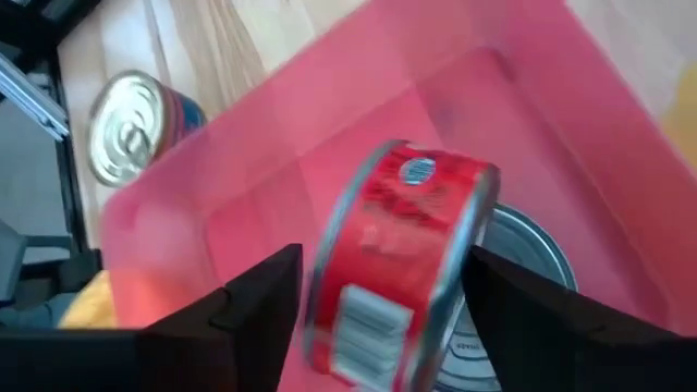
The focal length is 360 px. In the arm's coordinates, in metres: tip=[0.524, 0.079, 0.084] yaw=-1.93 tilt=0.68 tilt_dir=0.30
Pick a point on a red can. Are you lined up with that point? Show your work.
Red can: at (403, 261)
Spot straight below the gripper: (382, 257)
Offset right in the image ≈ 0.013 m
Offset up in the image ≈ 0.000 m
Image right, in the arm's axes = (cos(yaw), sin(yaw)) = (cos(-1.93), sin(-1.93)) = (-0.352, -0.936)
Image up, in the arm's axes = (-sin(yaw), cos(yaw)) = (0.936, -0.352)
Move = offset right × image right + offset up × image up = 0.013 × (-0.352, -0.936) + 0.000 × (0.936, -0.352) = (-0.005, -0.012) m
New position = tip + move = (0.524, 0.079) + (-0.005, -0.012) = (0.519, 0.067) m
Length of the move = √((-0.005)² + (-0.012)²) = 0.013 m
Lined up (within 0.02 m)? 0.013 < 0.02, so yes
